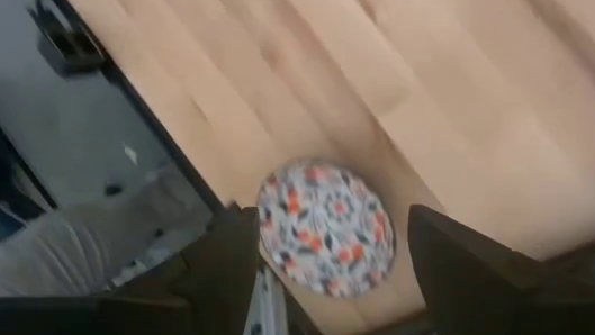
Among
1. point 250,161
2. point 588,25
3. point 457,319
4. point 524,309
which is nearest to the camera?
point 524,309

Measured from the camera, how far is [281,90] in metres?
0.333

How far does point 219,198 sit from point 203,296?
352 mm

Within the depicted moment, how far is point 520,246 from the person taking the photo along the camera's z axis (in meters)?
0.288

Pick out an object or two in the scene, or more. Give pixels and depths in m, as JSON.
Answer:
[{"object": "floral mini bowl", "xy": [325, 226], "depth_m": 0.341}]

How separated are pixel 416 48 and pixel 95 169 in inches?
74.19

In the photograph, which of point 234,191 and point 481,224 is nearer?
point 481,224

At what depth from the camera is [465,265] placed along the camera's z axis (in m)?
0.076

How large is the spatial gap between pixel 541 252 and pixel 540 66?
14.3 centimetres

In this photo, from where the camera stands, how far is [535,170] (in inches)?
10.47

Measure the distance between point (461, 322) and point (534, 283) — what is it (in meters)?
0.022

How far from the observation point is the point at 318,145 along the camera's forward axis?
0.335m

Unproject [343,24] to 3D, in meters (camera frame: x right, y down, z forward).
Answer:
(0.037, -0.116, 0.291)

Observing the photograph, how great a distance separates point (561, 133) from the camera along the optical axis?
252 mm

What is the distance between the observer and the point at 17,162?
2.080m

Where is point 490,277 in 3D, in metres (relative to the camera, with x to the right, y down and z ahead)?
(0.036, 0.020, 0.067)

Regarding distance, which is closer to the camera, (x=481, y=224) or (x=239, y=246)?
(x=239, y=246)

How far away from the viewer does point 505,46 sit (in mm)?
249
